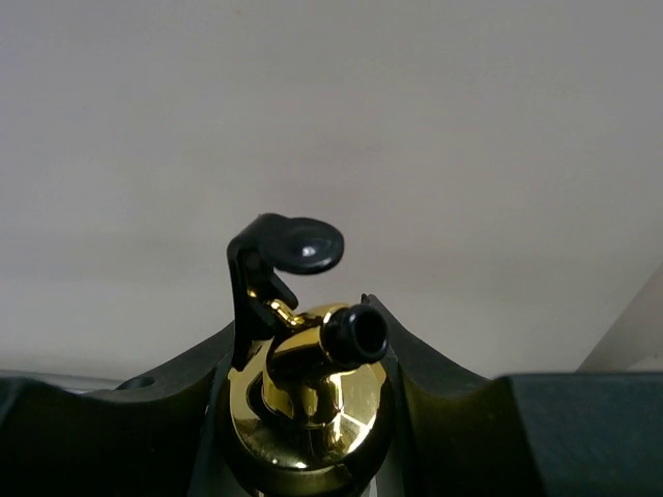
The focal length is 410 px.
> Compute the norm of the vector from point (625, 27) to point (396, 239). Report lengths in mm.
Roughly 242 mm in a straight line.
> camera to point (396, 239) distance pls
Report lengths in mm.
It's 416 mm away.
> which one closer to camera, point (625, 27) or point (181, 376)?
It's point (181, 376).
> How far away does point (55, 350) sit from the point where this was shot (mm)?
598 mm or so.
> How far is it from point (7, 128) over to point (40, 200) (mm)?
77 mm or so.
